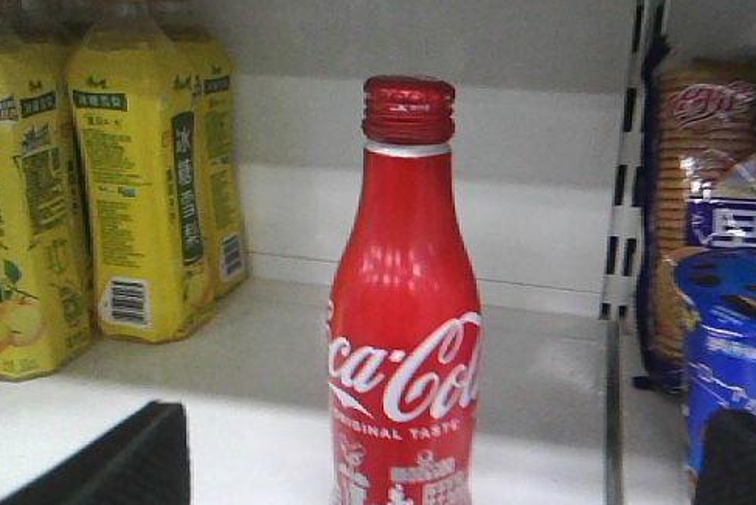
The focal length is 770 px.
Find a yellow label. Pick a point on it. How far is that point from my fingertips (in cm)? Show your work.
Where the fingertips would meet: pixel (451, 462), depth: about 12.0 cm
Yellow label: pixel (132, 92), depth: about 41.4 cm
Ahead = object depth - fingertip depth = 41.4 - 12.0 = 29.4 cm
Right of the fingertips: about -17.0 cm
Down from the fingertips: about -12.6 cm
Straight-line distance = sqrt(ahead^2 + right^2 + down^2) = sqrt(29.4^2 + (-17.0)^2 + (-12.6)^2) = 36.2 cm
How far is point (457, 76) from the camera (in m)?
0.491
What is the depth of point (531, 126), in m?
0.492
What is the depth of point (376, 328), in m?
0.234
